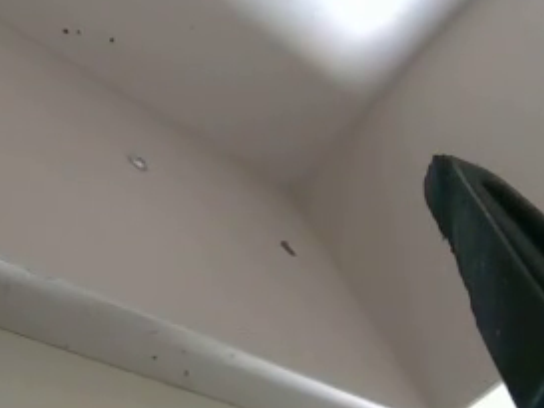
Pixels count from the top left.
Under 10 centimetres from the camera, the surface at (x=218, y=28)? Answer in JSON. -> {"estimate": false}
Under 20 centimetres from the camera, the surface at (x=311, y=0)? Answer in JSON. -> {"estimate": false}
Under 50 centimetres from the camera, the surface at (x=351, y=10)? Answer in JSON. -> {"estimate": true}
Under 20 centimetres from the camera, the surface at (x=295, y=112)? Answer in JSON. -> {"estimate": false}
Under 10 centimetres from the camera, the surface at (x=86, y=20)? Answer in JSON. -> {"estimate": false}
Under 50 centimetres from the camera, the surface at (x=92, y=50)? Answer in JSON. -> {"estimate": true}
